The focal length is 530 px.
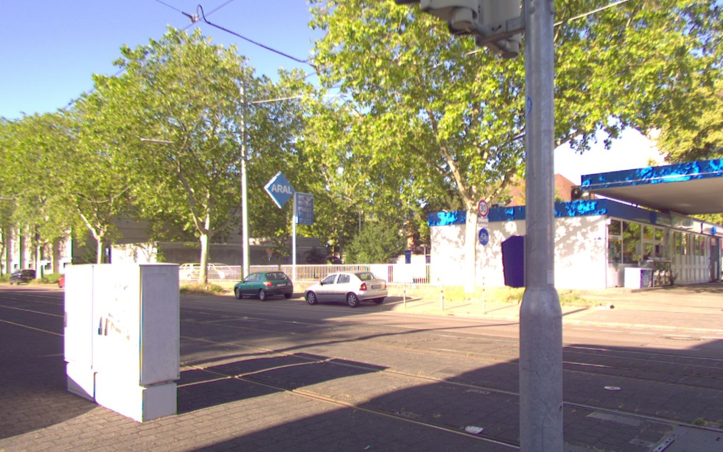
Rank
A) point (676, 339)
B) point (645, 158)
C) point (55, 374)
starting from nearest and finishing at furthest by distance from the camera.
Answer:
point (55, 374)
point (676, 339)
point (645, 158)

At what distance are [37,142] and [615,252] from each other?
40.6m

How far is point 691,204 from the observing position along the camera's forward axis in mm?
27886

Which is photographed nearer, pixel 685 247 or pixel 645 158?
pixel 685 247

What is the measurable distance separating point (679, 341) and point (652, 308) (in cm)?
791

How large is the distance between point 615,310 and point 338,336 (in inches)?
410

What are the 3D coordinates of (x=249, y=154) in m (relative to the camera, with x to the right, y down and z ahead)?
(-7.74, -4.78, 37.84)

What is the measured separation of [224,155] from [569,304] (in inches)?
1032

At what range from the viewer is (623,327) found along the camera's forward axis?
13.5 meters

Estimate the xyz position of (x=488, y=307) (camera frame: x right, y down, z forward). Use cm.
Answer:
(462, 290, 1872)

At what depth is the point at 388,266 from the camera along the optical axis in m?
31.5

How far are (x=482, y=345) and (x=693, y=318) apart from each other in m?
8.75

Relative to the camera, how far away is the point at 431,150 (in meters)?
23.0

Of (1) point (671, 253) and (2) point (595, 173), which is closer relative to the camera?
(2) point (595, 173)

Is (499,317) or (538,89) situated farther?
(499,317)

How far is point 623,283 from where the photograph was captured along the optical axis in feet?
76.9

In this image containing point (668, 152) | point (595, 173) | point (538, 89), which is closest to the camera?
point (538, 89)

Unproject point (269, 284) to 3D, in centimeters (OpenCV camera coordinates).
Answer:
(-440, 278, 2582)

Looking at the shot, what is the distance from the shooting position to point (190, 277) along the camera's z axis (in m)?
40.0

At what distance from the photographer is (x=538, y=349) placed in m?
8.38

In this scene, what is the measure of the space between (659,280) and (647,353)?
19112 mm

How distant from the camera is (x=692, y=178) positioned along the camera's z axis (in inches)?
771

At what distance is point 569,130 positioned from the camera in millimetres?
1883
